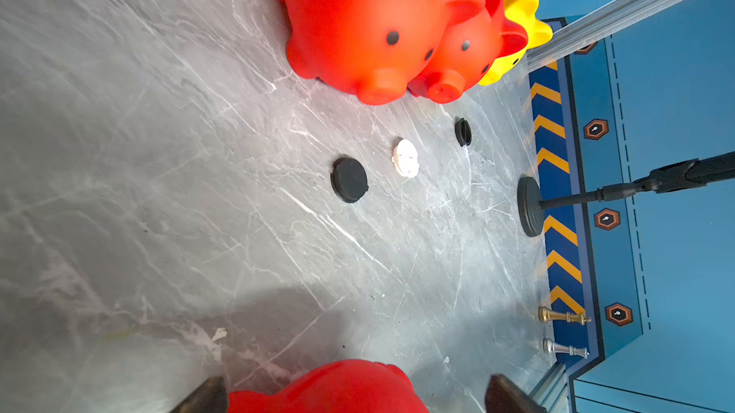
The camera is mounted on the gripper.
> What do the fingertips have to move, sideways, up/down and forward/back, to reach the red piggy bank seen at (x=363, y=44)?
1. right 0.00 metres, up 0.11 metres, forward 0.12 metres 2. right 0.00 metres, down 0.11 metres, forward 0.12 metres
1.
